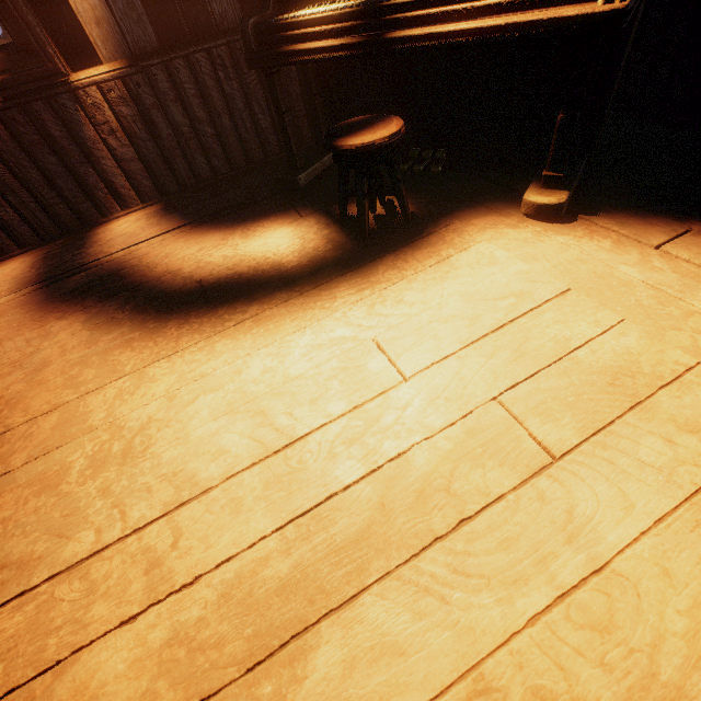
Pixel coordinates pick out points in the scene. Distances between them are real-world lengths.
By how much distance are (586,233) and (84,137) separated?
10.5 ft

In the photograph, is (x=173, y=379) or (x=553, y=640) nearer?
(x=553, y=640)

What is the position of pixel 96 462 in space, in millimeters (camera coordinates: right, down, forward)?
(-925, 410, 1279)

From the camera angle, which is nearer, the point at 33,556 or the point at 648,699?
the point at 648,699

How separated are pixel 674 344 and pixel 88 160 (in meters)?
3.53

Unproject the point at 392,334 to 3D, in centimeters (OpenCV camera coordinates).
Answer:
(17, -7, 145)

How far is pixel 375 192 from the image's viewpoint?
1912 millimetres

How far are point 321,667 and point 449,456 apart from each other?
0.61 metres

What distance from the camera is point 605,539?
0.87 meters

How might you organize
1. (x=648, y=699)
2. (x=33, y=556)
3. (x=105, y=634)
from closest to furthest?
(x=648, y=699) → (x=105, y=634) → (x=33, y=556)

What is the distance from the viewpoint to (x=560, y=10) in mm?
1319

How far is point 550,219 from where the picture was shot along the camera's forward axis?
1.79 meters

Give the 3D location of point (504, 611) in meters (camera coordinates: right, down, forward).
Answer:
(0.36, 0.60, 0.81)

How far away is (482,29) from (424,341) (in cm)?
133

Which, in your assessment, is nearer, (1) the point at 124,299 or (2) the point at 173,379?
(2) the point at 173,379

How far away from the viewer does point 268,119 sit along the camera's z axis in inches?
113

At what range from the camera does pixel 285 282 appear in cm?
183

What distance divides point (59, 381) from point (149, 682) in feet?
4.36

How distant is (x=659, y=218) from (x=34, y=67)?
356 cm

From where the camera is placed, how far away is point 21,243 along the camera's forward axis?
262 cm

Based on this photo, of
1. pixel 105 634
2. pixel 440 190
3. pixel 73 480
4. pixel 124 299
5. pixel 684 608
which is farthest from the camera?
pixel 440 190

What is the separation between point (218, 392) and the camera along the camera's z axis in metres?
1.40

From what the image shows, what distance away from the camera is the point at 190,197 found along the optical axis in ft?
9.31
